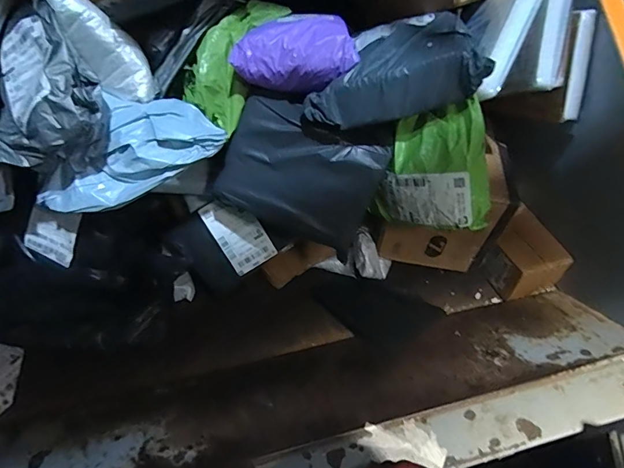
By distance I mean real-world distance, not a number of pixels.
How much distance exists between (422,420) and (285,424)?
0.567ft

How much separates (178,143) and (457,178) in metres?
0.35

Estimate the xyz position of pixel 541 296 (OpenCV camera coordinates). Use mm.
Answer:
(403, 110, 719)

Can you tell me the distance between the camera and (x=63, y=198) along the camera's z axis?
52.7 centimetres

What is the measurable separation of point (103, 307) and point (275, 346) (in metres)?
0.27

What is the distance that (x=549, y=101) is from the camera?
642 mm

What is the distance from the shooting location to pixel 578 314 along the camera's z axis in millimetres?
663

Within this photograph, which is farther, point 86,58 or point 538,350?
point 538,350

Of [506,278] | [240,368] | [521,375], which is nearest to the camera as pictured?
[521,375]

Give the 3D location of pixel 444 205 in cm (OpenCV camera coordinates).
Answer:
(16.7, -3.6, 51.8)

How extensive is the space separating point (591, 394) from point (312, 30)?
58.6 cm

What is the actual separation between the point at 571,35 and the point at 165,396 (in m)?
0.76

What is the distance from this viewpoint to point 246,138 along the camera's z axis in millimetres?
552

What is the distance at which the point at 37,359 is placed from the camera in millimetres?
668

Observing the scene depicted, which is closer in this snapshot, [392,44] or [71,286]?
[392,44]

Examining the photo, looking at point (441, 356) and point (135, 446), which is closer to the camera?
point (135, 446)

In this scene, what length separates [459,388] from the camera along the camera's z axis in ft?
1.79

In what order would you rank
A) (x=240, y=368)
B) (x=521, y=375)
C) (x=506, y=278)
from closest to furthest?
(x=521, y=375) < (x=240, y=368) < (x=506, y=278)

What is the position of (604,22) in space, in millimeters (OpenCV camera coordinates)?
(400, -290, 562)

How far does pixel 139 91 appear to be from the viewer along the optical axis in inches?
19.77

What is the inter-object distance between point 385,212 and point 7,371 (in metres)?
0.63

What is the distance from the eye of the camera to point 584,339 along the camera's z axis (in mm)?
605

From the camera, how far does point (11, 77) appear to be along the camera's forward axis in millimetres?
466
